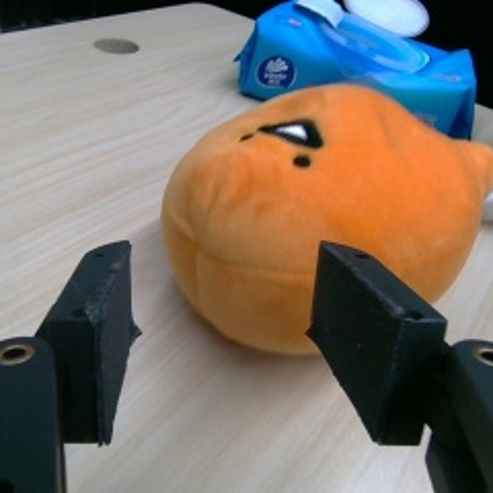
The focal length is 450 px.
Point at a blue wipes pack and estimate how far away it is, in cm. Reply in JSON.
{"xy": [313, 46], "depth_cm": 37.9}
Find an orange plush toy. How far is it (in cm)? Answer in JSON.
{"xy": [325, 167], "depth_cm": 16.5}
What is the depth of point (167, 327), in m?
0.216
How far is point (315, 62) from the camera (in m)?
0.379
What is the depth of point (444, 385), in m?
0.068
